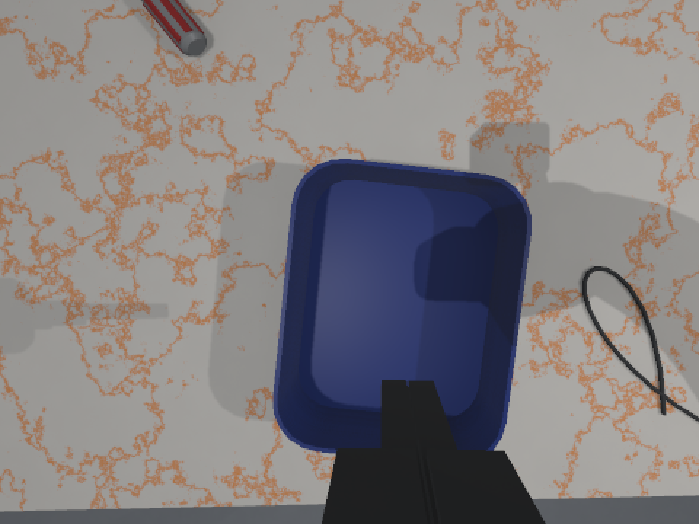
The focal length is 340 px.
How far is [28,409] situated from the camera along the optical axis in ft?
1.059

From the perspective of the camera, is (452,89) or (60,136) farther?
(60,136)

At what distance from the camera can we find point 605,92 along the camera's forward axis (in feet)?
0.838

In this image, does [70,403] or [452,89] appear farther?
[70,403]

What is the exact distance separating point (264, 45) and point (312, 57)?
0.040 metres

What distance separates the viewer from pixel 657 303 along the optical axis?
258 mm

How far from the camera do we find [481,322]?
0.896 feet

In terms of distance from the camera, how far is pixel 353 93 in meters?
0.279

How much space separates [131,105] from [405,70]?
8.88 inches

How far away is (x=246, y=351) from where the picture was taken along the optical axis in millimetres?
299

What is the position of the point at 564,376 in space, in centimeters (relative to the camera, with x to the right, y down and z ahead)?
(18.6, 9.8, 27.0)

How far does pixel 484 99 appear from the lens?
0.876 feet

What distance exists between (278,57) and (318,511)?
127.4 cm

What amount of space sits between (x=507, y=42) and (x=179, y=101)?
0.891 feet

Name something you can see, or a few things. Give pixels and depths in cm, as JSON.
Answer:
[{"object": "bin", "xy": [399, 300], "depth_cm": 28.0}]

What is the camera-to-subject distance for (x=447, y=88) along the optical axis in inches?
10.63

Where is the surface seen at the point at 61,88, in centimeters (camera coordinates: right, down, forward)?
(-22.9, -14.1, 30.5)
